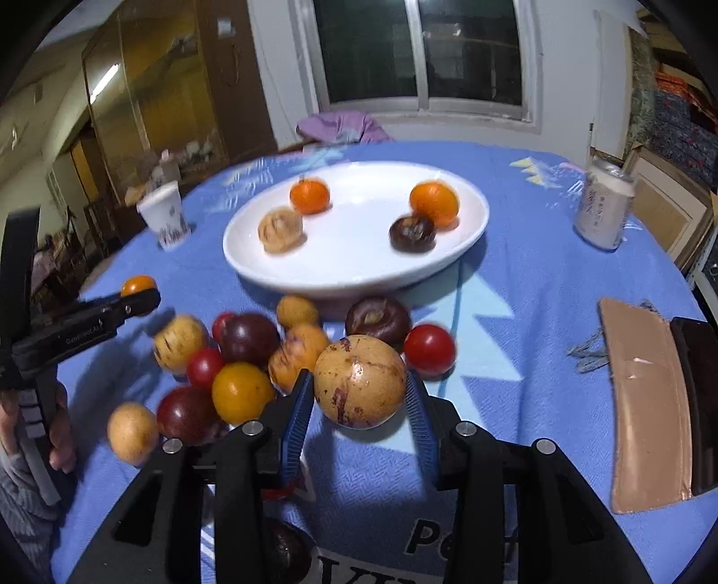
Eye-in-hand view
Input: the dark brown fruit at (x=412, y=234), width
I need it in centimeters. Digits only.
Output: 3.7
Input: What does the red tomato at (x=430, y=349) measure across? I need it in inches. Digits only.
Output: 1.1
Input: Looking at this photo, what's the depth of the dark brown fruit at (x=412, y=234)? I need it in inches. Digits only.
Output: 8.4
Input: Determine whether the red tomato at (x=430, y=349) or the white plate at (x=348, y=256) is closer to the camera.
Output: red tomato
